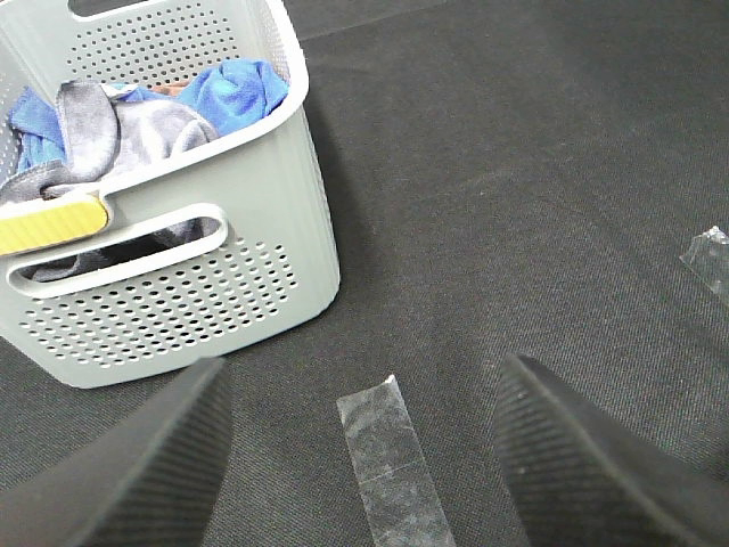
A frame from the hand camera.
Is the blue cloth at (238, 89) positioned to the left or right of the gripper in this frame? Left.
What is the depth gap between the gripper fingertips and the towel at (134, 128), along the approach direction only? Around 40.4cm.
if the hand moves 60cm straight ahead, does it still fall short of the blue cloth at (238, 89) No.
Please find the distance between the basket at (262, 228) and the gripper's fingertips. Around 23.8cm.
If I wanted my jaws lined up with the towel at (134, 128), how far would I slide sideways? Left 19.4cm.
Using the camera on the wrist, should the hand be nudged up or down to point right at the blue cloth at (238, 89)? Up.
